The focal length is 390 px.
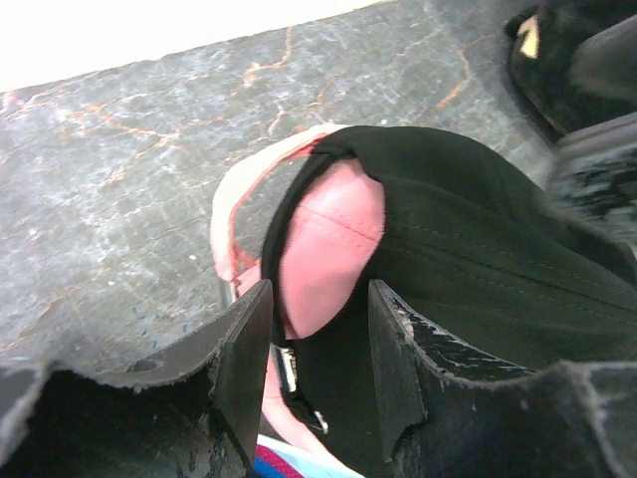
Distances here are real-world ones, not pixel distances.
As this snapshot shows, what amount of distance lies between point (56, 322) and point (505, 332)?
1.136ft

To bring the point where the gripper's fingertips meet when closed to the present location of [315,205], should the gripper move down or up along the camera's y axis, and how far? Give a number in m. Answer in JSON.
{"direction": "up", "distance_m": 0.033}

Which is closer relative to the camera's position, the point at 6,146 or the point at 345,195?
the point at 345,195

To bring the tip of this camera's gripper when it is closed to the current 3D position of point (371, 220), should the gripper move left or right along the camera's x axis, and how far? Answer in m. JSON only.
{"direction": "right", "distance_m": 0.020}

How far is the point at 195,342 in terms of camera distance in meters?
0.088

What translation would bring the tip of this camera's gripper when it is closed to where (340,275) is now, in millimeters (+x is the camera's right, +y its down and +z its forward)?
(9, -5, 2)

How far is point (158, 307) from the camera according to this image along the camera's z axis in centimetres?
34.5

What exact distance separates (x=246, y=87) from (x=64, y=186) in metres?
0.210

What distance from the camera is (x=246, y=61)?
0.443 metres

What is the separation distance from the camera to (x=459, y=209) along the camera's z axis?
0.483ft

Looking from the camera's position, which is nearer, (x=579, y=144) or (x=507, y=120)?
(x=579, y=144)

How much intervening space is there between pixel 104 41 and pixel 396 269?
1.375 feet

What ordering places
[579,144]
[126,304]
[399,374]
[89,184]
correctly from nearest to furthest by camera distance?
[579,144] < [399,374] < [126,304] < [89,184]

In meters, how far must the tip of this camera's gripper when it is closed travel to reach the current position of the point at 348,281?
0.012

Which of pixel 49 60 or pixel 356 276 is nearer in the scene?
pixel 356 276

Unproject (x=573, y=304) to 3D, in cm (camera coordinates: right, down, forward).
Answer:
(8.7, 2.3, 13.4)

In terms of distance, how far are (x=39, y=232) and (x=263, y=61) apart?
291mm

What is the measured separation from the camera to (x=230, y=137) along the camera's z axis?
410 mm

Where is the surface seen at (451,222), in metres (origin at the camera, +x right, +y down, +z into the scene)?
(0.047, -0.006, 0.144)

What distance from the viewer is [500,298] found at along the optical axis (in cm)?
13.8

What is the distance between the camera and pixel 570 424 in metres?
0.033

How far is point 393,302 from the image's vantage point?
115mm

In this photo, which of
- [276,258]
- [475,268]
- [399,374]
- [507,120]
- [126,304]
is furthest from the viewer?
[507,120]

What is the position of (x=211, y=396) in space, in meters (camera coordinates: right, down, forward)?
(-0.020, 0.028, 0.067)

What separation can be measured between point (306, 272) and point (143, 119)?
0.325 meters

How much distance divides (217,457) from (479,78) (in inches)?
22.28

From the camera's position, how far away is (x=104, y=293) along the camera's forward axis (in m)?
0.338
